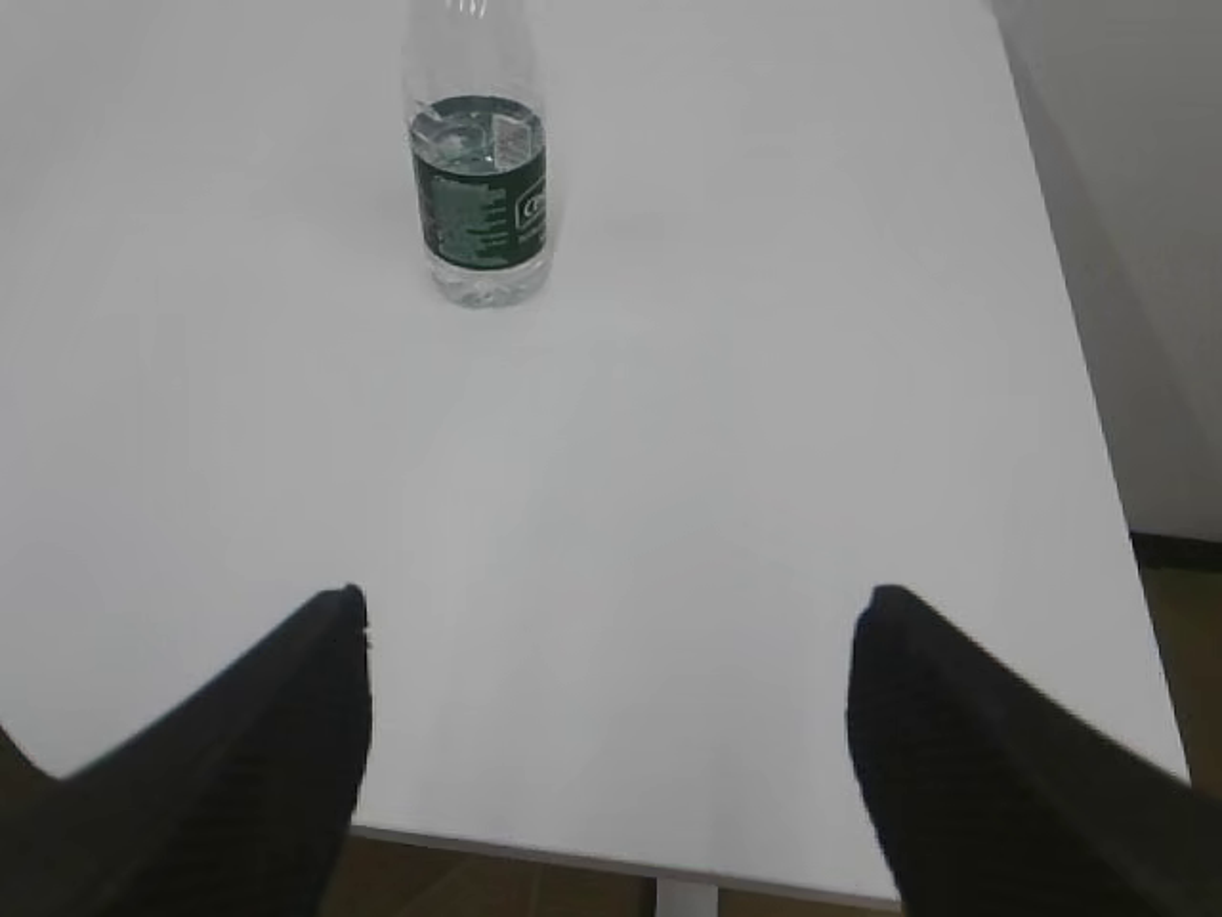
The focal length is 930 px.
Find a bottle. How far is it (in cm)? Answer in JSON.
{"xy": [472, 100], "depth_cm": 38.4}
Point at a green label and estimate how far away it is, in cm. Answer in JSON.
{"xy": [485, 220], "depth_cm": 41.9}
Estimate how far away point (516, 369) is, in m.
0.440
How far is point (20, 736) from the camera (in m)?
0.324
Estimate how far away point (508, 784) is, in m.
0.326
